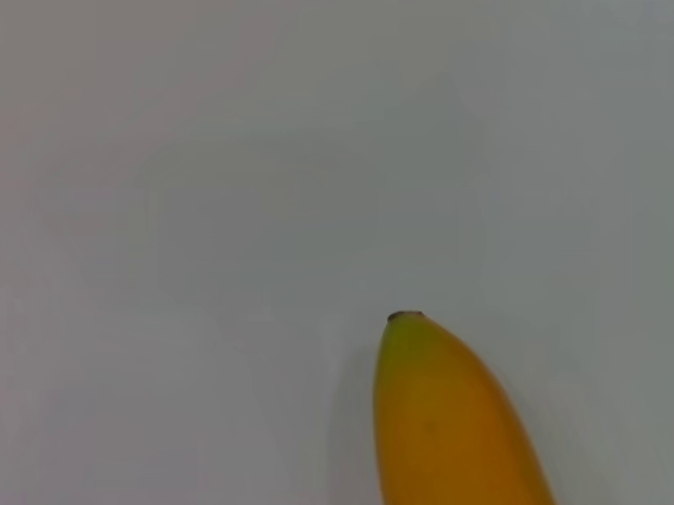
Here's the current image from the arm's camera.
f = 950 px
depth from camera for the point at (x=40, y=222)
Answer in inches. The distance between the lens and the point at (x=40, y=222) is 12.0 in.
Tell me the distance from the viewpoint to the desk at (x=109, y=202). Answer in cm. The desk at (x=109, y=202) appears at a camera distance of 30.9 cm.
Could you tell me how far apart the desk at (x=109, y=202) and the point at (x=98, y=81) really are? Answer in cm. A string stretched from the desk at (x=109, y=202) to the point at (x=98, y=81) would measure 5.6 cm.
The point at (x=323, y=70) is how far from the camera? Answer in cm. The point at (x=323, y=70) has a depth from the camera of 33.3 cm.
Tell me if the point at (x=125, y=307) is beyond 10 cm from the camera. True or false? true
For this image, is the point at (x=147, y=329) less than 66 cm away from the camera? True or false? true
